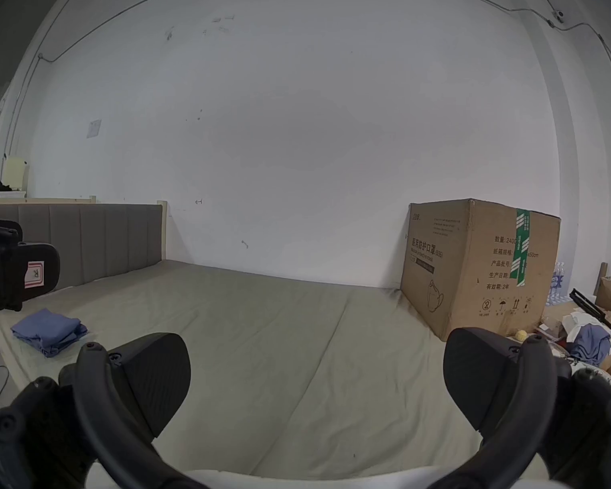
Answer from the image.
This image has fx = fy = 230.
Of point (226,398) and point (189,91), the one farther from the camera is point (189,91).
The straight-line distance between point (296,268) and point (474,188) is 4.1 feet.
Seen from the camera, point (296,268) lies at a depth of 4.3 feet.
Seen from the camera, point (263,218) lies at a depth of 4.3 feet.
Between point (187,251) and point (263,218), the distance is 1.9 feet.
